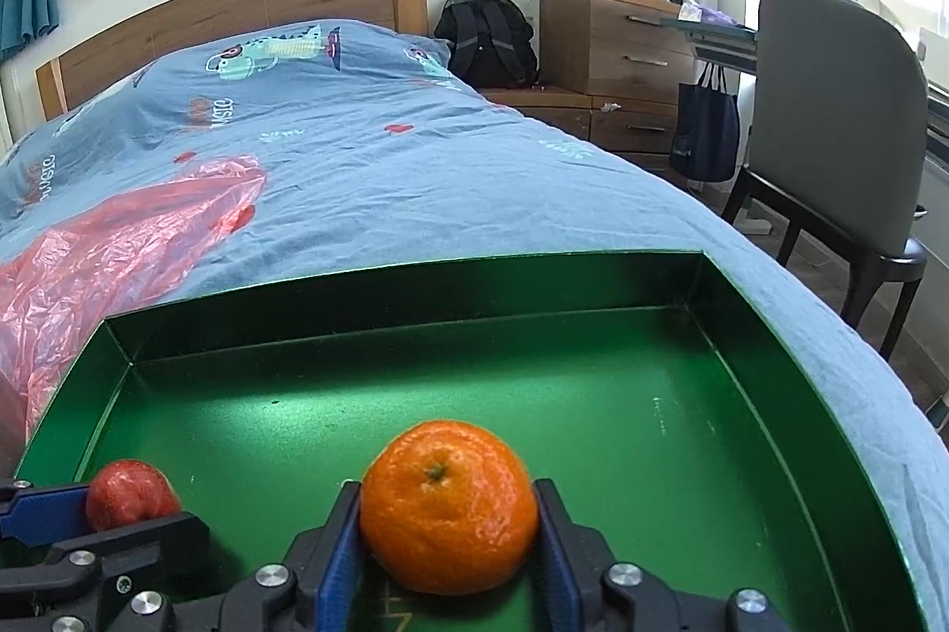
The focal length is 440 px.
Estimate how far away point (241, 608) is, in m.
0.064
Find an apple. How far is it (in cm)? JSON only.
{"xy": [129, 492], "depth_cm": 10.4}
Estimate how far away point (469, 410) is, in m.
0.158
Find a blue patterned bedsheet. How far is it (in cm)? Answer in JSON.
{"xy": [390, 171], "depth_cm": 35.4}
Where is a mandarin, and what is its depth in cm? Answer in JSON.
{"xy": [450, 506], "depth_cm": 9.1}
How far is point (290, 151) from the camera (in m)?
0.469
